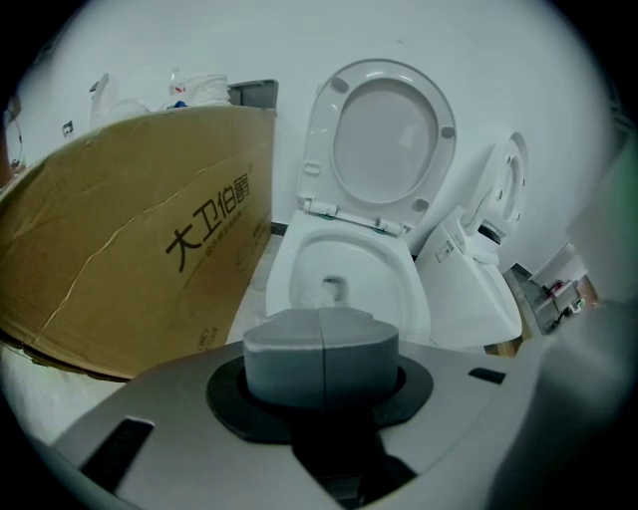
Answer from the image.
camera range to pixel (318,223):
15.9in
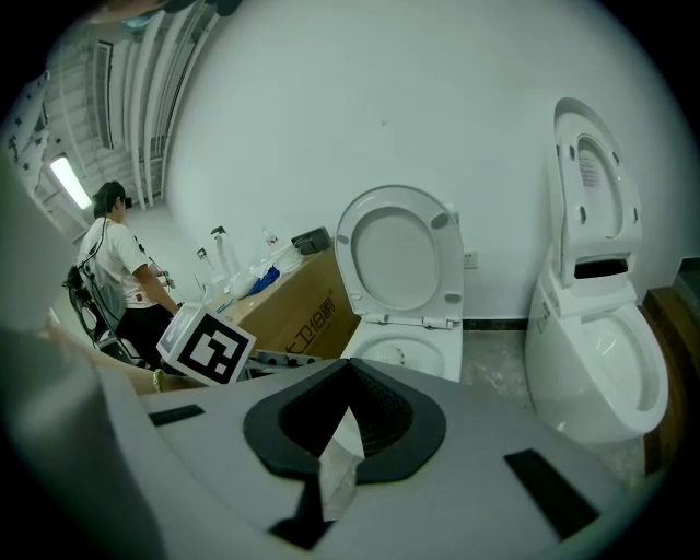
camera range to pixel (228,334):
5.1in
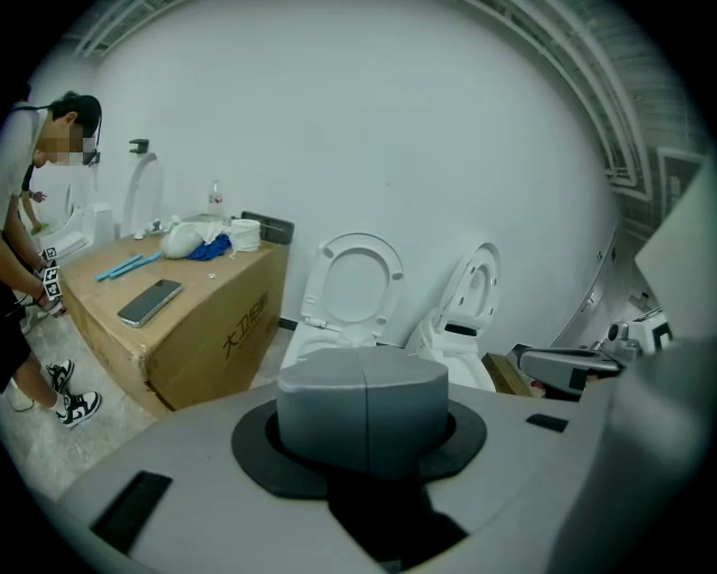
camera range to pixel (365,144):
25.3in
